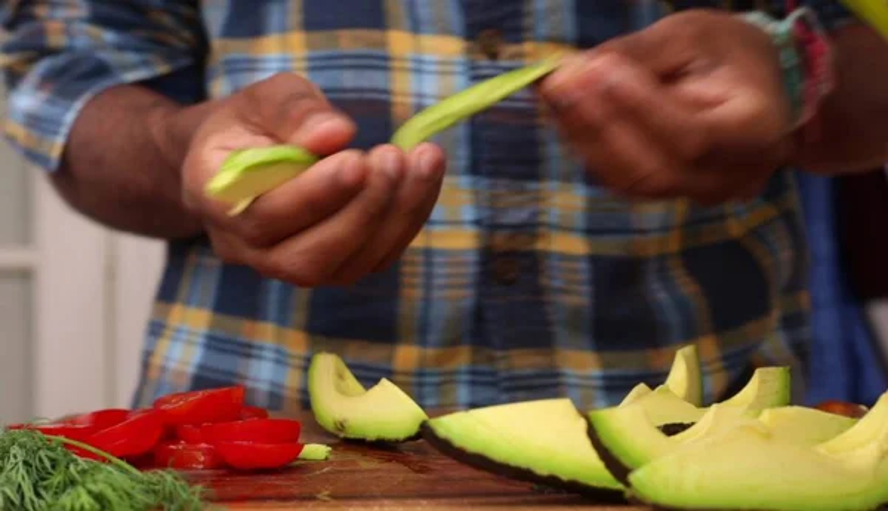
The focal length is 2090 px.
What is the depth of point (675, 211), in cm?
102.8
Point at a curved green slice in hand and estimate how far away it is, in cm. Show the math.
Location: (468, 104)
Opposite edges: (392, 141), (560, 59)
Size in the image = √((560 − 392)² + (141 − 59)²) = 187 px
Real size ≈ 7.7 cm
Distance from the camera = focal length × real size ÷ size in the image = 2090 × 7.7 ÷ 187 = 86.1 cm
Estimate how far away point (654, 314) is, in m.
1.027
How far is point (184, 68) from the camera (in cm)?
109.4
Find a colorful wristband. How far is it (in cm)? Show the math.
Location: (799, 59)
Opposite edges: (788, 17), (814, 114)
Size in the image = √((814 − 788)² + (114 − 17)²) = 100 px
Real size ≈ 4.4 cm
Distance from the camera = focal length × real size ÷ size in the image = 2090 × 4.4 ÷ 100 = 92.0 cm
